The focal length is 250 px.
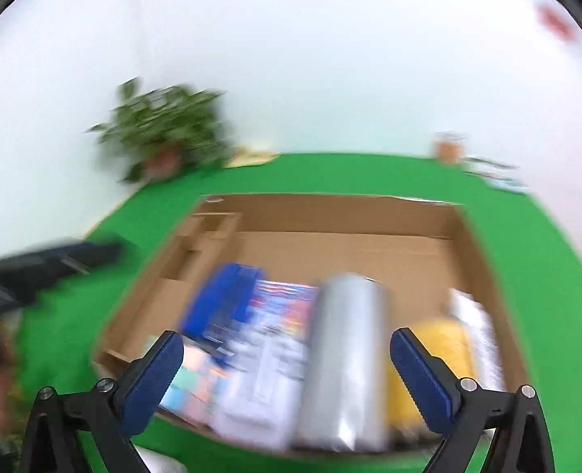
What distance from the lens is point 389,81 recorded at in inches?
21.93

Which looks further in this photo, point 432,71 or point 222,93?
point 222,93

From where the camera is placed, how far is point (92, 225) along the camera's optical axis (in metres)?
0.560

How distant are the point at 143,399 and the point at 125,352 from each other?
0.635 feet

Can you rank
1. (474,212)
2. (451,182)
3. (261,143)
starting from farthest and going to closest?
(261,143)
(451,182)
(474,212)

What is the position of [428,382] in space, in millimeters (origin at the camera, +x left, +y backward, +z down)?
(-47, -64, 48)

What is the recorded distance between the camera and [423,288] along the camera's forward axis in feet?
0.896

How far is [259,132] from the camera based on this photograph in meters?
0.724

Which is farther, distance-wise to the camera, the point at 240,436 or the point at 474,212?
the point at 474,212

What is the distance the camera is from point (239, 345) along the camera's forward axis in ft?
0.649

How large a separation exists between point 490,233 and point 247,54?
29.67 inches

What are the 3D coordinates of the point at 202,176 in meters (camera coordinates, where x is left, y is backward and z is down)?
(0.265, -0.704, -0.184)

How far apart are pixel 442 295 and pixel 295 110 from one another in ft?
2.042

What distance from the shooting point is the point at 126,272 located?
360mm

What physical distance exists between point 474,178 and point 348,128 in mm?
411

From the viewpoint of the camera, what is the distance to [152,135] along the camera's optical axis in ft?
1.828

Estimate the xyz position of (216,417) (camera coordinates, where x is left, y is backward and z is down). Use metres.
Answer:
(0.055, -0.144, 0.133)

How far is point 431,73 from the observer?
1.664 feet

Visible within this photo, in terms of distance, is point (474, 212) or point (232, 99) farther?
point (232, 99)

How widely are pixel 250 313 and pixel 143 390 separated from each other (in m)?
0.170

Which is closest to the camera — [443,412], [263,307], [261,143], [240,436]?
[443,412]

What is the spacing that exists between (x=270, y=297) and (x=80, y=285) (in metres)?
0.386

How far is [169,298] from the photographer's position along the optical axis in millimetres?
242
